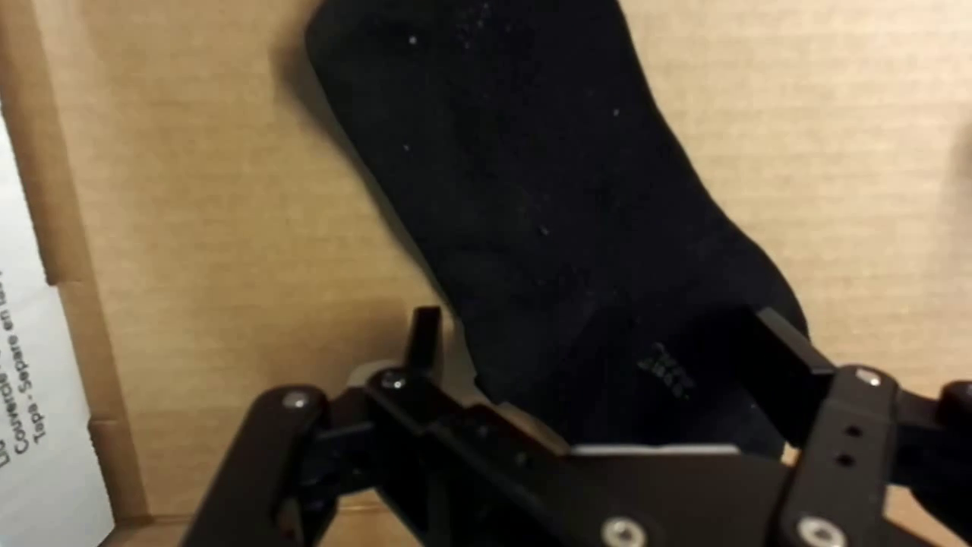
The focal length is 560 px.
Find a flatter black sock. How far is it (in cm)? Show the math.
Location: (588, 255)
Edge pixels: (441, 286), (685, 155)
Span in the image = sqrt((685 - 441)**2 + (286 - 155)**2) = 277 px
Actual span ~ 7.9 cm
Distance from the camera = focal length * actual span / span in the image = 560 * 7.9 / 277 = 16.0 cm
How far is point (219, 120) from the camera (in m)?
0.153
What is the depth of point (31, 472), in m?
0.155
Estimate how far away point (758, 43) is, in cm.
15.5
